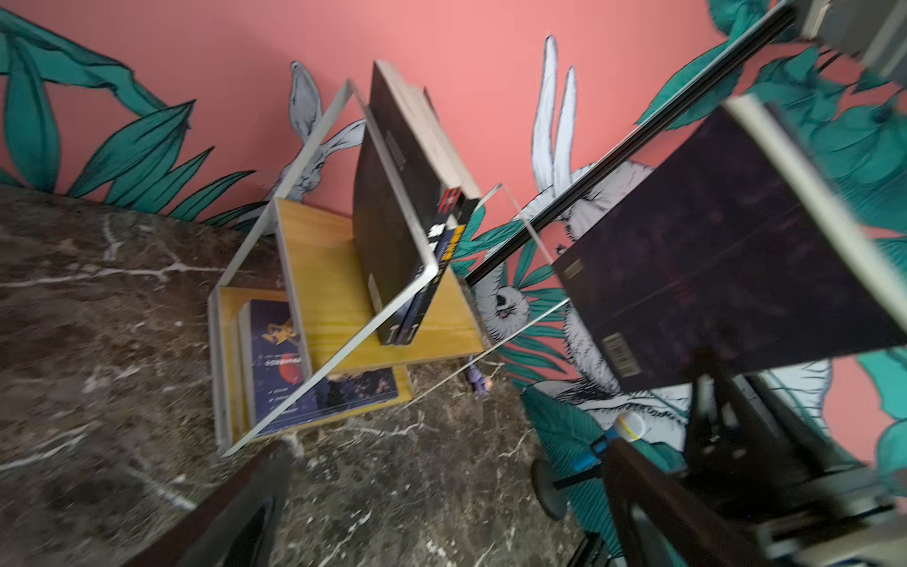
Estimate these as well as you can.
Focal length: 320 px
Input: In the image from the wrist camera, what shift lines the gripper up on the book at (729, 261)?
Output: right by 18.8 centimeters, then up by 0.1 centimeters
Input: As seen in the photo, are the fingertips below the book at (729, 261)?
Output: yes
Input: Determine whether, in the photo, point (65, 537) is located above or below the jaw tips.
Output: below
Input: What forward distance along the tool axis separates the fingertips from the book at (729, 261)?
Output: 12.9 centimeters
